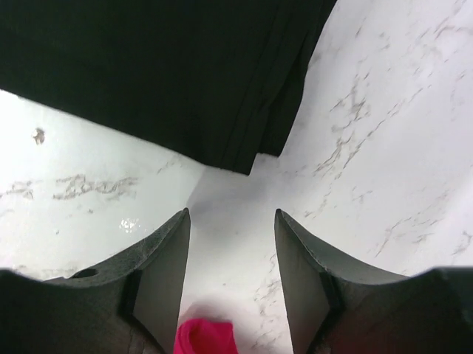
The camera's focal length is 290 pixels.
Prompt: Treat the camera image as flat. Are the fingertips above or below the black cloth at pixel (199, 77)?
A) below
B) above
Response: A)

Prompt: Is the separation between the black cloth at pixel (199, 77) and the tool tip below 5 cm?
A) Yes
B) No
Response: B)

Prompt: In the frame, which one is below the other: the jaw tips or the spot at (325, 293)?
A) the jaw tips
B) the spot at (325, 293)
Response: B)

